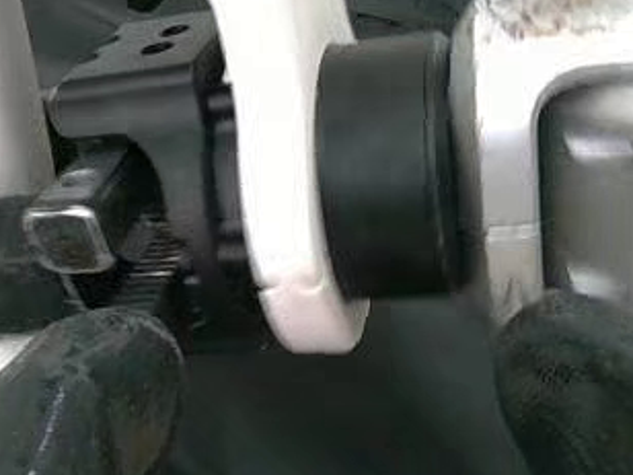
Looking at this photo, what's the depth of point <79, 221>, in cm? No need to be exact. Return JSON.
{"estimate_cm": 11}
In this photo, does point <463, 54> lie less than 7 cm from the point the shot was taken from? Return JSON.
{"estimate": false}
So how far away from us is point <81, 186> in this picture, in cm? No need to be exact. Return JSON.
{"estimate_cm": 12}
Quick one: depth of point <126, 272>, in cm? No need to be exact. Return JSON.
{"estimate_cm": 13}
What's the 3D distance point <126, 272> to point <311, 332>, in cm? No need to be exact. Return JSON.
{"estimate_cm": 3}
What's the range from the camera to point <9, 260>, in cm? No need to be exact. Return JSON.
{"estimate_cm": 13}
